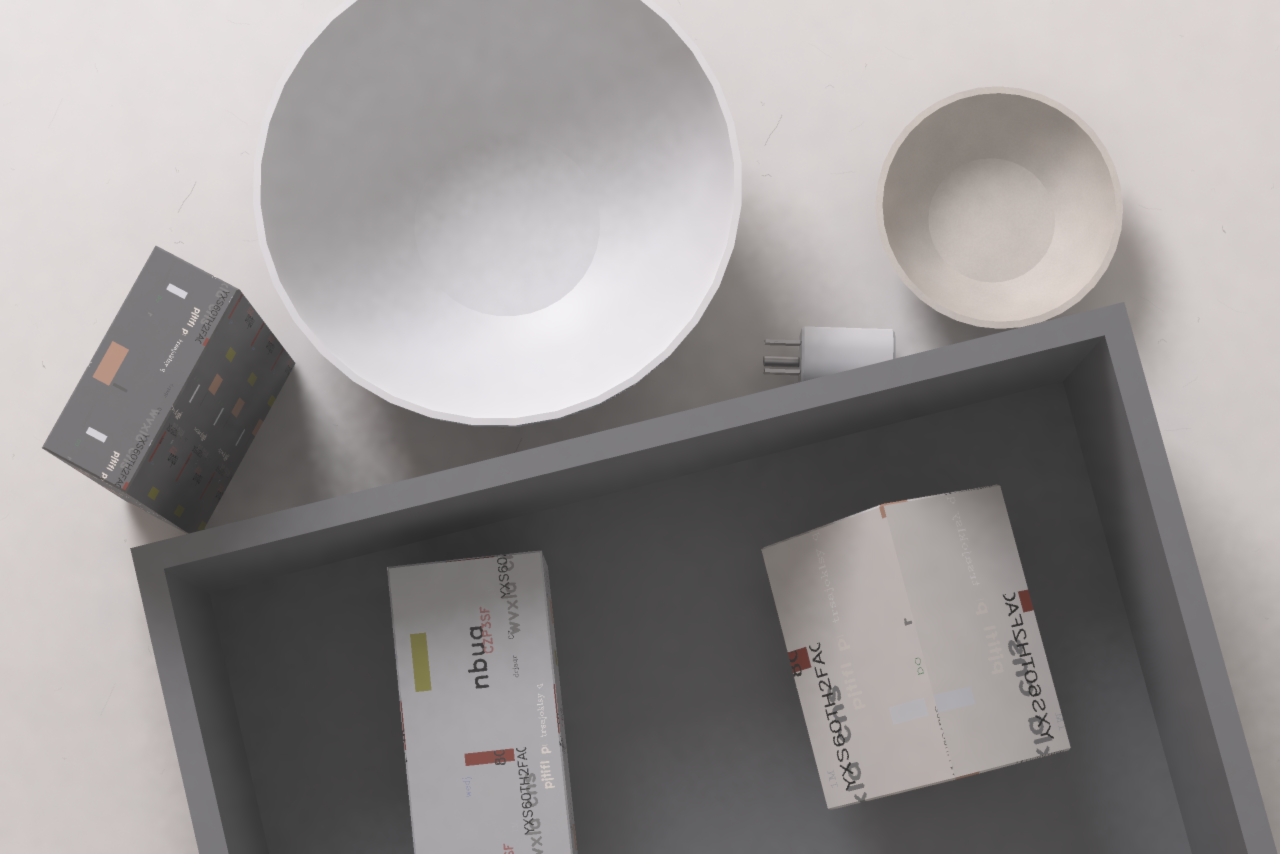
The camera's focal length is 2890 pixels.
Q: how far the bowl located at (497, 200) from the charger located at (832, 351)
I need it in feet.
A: 0.5 ft
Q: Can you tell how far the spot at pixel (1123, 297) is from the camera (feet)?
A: 4.1 ft
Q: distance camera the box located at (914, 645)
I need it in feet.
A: 3.7 ft
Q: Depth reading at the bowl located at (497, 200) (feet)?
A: 4.1 ft
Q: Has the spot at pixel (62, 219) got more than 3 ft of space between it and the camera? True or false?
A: True
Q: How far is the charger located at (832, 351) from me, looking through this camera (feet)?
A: 4.0 ft
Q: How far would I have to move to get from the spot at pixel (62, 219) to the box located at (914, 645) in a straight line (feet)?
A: 1.4 ft
